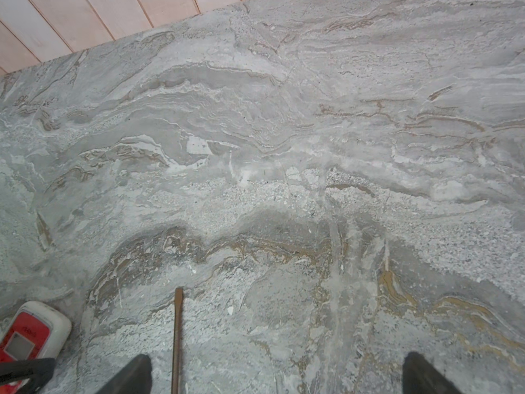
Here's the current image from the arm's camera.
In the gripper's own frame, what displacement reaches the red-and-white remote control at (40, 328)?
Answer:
19.3 centimeters left / 9.4 centimeters down / 10.2 centimeters forward
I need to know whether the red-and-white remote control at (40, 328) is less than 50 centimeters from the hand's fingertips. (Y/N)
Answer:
Y
